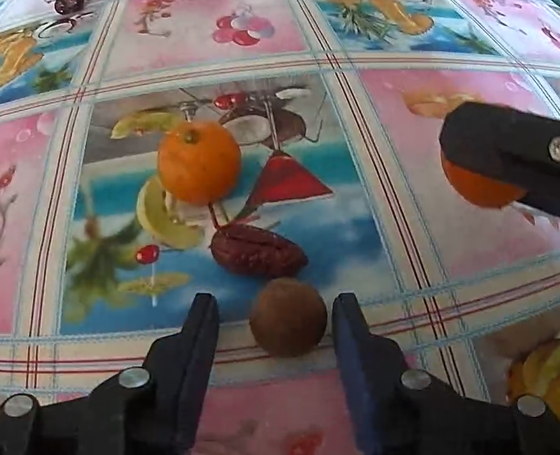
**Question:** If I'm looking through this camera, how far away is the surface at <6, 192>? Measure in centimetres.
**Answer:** ~15.1 centimetres

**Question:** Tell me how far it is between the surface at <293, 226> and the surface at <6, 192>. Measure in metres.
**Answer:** ~0.134 metres

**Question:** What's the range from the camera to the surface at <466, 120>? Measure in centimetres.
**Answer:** ~8.8 centimetres

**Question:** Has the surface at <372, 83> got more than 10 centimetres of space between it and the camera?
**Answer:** Yes

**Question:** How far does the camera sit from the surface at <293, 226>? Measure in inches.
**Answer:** ~5.7 inches

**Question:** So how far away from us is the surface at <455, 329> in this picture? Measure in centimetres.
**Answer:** ~12.2 centimetres

